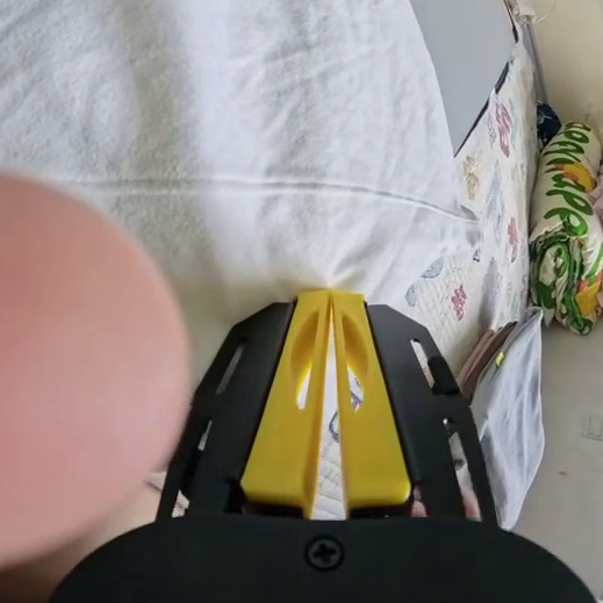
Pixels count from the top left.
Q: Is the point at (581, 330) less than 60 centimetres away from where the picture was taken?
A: No
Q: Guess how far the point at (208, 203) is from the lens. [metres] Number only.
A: 0.15
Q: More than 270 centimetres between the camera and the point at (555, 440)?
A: No
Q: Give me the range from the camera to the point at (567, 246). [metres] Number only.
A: 1.15
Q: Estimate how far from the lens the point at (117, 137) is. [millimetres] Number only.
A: 112
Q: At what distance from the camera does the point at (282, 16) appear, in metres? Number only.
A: 0.16
